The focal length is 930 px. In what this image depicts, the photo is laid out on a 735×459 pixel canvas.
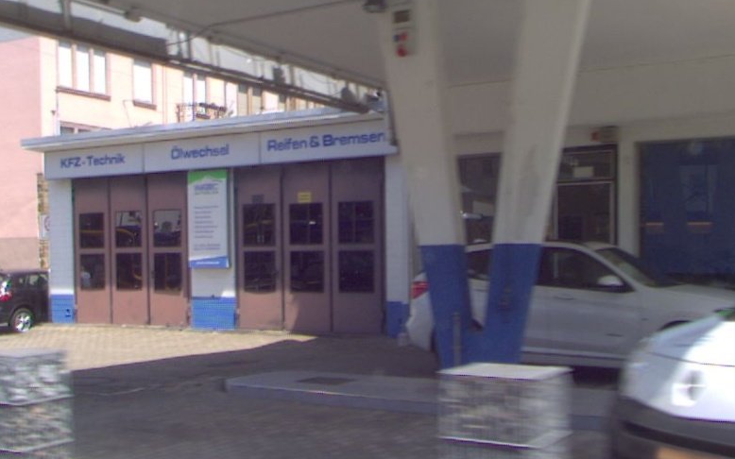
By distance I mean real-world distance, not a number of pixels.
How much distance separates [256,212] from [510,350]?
11775 millimetres

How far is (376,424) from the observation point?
319 inches

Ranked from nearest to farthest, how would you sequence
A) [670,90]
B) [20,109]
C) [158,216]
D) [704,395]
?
[704,395] → [670,90] → [158,216] → [20,109]

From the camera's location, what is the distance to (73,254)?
21.0m

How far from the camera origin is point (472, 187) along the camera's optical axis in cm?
1789

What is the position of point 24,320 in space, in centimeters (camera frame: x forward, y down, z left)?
(2356, 226, 886)

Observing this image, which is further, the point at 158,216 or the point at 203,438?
the point at 158,216

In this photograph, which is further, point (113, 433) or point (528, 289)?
point (528, 289)

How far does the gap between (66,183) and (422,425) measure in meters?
15.1

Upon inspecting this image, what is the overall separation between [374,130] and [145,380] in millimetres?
7275

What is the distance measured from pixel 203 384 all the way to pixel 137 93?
32.3 m

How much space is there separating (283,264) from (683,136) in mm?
7786

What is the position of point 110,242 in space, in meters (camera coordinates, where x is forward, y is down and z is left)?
(20.35, 0.27, 5.70)

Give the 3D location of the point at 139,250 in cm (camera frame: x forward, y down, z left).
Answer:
(1990, 45, 493)

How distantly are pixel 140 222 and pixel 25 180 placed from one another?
15.6 m

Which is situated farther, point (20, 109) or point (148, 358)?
point (20, 109)

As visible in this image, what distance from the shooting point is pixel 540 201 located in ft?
28.4

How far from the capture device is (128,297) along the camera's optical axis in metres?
20.1

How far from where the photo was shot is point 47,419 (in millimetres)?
4093

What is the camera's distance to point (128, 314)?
20.1 m

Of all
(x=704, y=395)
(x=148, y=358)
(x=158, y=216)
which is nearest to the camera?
(x=704, y=395)

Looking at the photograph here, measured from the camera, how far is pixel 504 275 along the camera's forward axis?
8760 mm

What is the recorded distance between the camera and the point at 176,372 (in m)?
12.0
